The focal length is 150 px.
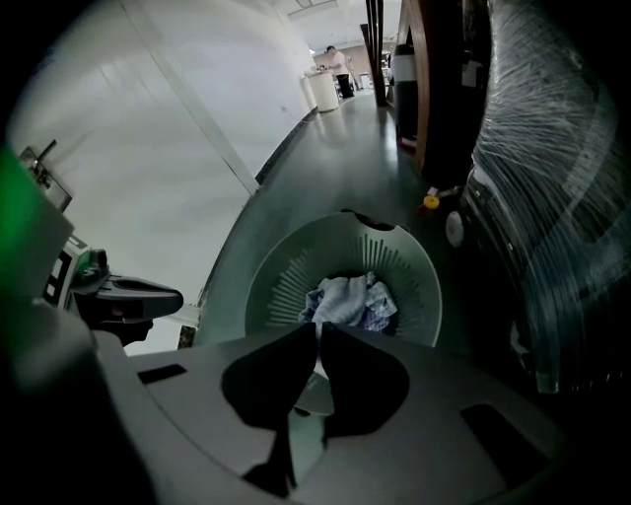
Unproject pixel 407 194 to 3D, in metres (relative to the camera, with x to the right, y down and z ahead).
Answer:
(0.436, -0.277, 0.650)

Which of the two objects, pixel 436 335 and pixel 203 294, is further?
pixel 203 294

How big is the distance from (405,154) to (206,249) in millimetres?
1412

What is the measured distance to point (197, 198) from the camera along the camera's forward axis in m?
0.685

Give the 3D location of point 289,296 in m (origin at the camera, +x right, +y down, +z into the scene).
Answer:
(-0.081, 0.123, 0.386)

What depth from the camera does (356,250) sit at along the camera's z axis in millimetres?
389

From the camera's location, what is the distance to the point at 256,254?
0.739m

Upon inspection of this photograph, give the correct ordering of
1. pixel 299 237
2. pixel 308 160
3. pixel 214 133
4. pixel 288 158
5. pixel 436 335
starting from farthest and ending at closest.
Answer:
pixel 288 158, pixel 308 160, pixel 214 133, pixel 299 237, pixel 436 335

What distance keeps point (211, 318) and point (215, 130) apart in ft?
3.706

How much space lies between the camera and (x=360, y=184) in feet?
2.566

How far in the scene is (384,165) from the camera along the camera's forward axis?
82.1cm

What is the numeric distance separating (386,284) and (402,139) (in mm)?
1054

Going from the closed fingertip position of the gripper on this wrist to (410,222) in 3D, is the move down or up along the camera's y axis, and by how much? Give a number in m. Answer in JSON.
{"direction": "up", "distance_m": 0.173}

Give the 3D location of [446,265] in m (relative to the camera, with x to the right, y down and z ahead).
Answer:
(0.456, 0.054, 0.441)

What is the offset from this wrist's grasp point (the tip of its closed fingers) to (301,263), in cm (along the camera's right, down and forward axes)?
(-4.1, -1.9, 27.9)

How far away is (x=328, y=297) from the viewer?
1.241 feet

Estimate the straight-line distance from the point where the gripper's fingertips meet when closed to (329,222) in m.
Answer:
0.247

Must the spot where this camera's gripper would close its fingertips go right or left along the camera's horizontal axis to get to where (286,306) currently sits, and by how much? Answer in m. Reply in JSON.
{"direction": "left", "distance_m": 0.080}

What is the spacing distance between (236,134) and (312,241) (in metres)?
1.170

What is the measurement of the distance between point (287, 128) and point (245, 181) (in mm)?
1129

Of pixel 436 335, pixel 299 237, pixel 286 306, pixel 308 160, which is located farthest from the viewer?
pixel 308 160

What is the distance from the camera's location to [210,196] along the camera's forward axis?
30.00 inches

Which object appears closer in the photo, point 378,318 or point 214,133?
point 378,318

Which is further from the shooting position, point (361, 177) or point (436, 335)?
point (361, 177)

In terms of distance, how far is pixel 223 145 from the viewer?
0.771 metres

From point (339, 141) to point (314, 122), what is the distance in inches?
45.80

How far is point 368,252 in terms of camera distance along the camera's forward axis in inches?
14.89
